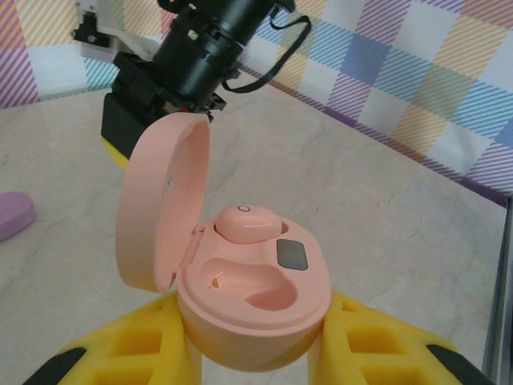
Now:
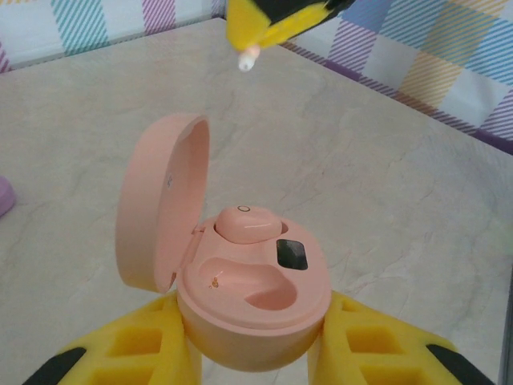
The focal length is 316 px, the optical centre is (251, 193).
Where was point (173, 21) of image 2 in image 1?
hidden
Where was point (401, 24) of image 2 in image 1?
[392, 79]
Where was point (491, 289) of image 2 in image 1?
[471, 325]
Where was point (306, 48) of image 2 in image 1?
[307, 95]
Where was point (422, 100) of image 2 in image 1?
[412, 148]
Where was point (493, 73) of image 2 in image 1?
[475, 127]
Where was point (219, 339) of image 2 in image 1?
on the gripper
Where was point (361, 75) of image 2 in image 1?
[357, 122]
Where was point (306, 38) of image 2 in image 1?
[307, 86]
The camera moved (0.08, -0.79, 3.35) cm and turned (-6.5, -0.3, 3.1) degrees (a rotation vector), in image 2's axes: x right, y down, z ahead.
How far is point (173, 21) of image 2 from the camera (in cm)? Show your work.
Same point in image 1: hidden, so can't triangulate
Depth by eye ≈ 69.7 cm
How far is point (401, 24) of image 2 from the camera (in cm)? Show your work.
Same point in image 1: (392, 79)
Lens distortion: small
Corrected for the turn = (392, 79) rotated by (6.5, 0.3, -3.1) degrees = (394, 28)
Shift in x = 394 − 401 = -7 px, too small to triangulate
Depth by eye ≈ 61.2 cm
